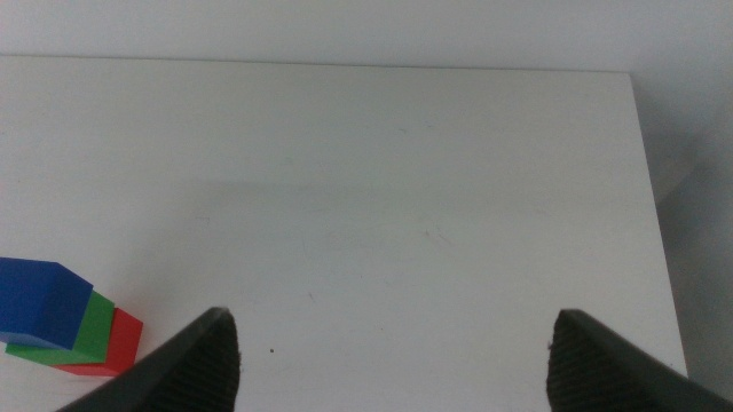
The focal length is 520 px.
Fingertips to the green cube @ column 87, row 353, what's the distance? In mm, please. -> 356 mm.
Which direction, left or right, aligns the end effector with the square-edged blue cube @ column 44, row 292? -> Left.
If the end effector travels 90 mm straight along where it's pointed, does it stop short of the square-edged blue cube @ column 44, row 292? (yes/no) -> Yes.
